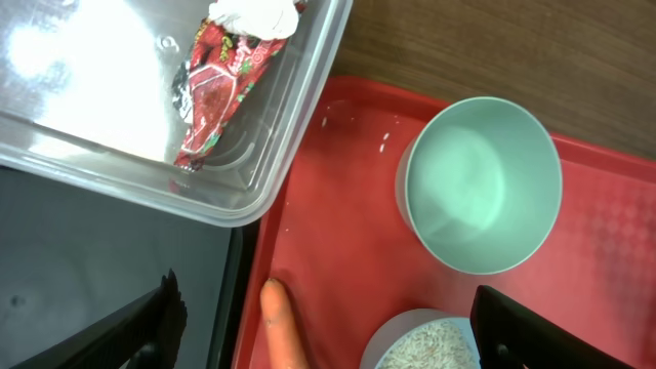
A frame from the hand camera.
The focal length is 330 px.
camera range to the point at (320,37) (meters) ... 0.148
nearest to cam (the point at (530,239)|the point at (486,321)) ... point at (486,321)
the point at (168,282) z-depth (meters) ... 0.229
distance from camera to the point at (371,217) (meters) ... 0.257
shallower of the point at (607,35) and the point at (121,94) ... point at (121,94)
real distance the point at (530,239) to the point at (320,37) (meters) ... 0.208
